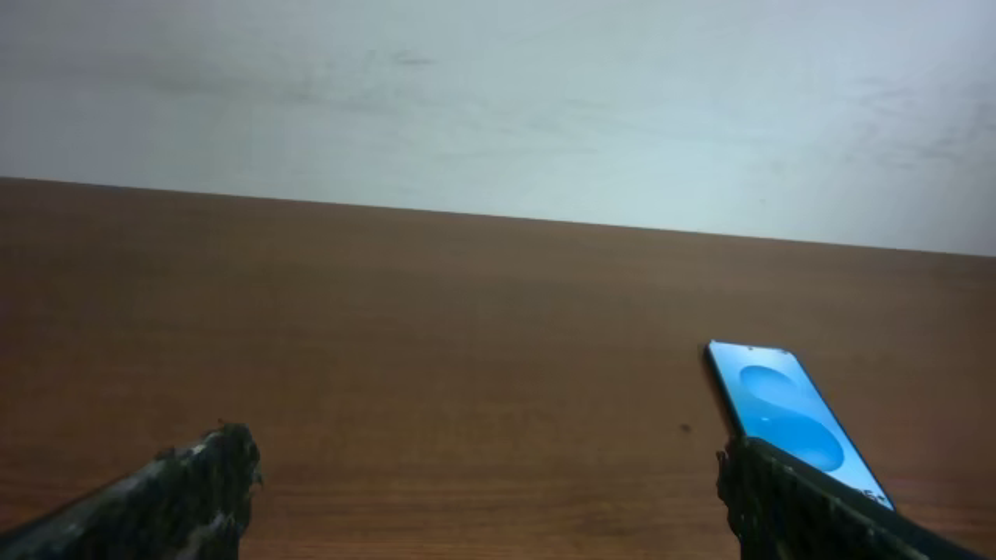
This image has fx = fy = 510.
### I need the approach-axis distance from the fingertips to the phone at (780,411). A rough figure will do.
0.22 m

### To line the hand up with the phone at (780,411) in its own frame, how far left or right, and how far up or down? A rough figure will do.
Right by 0.20 m / down by 0.17 m

